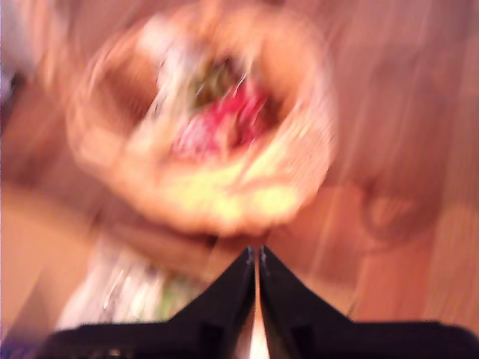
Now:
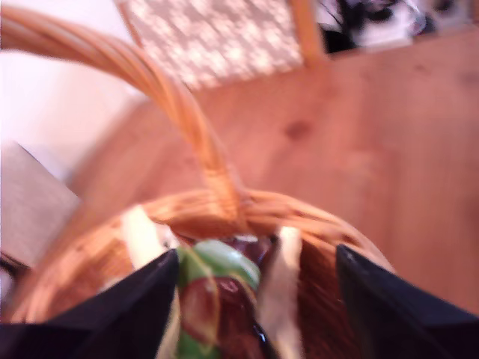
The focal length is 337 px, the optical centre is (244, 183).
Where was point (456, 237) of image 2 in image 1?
[360, 83]
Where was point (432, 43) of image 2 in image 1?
out of view
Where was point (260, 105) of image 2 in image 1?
out of view
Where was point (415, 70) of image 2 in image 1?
out of view
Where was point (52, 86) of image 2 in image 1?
out of view
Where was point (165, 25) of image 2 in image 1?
out of view
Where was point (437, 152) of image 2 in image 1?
[368, 29]
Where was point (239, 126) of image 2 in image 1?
out of view
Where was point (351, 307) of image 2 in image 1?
on the gripper
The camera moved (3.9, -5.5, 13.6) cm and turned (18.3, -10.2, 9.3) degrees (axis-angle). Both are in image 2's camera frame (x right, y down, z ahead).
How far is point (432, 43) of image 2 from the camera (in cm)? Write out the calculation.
Same point in image 1: out of view, so can't triangulate
Depth by eye: about 40.7 cm
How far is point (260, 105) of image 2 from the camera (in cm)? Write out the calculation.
Same point in image 1: out of view, so can't triangulate
Depth by eye: about 47.5 cm
